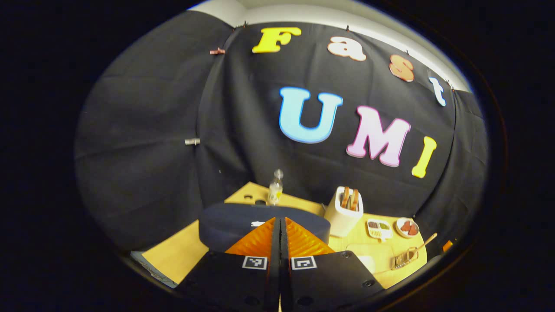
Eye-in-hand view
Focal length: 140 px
how far away is the surface at x=377, y=238 from the camera in this shot
(Unit: centimetres) Answer in JSON.
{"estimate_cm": 40.9}
how far away is the surface at x=246, y=251 from the camera in this shot
(Unit: centimetres) Answer in JSON.
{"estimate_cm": 8.0}
how far away is the surface at x=320, y=251 from the camera in this shot
(Unit: centimetres) Answer in JSON.
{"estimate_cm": 7.8}
how far away is the surface at x=351, y=182 from the camera in this shot
(Unit: centimetres) Answer in JSON.
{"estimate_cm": 67.8}
how far away is the surface at x=387, y=172 from the camera in this shot
(Unit: centimetres) Answer in JSON.
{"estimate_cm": 60.3}
how far away is the surface at x=254, y=140 from the camera in this shot
(Unit: centimetres) Answer in JSON.
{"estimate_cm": 74.7}
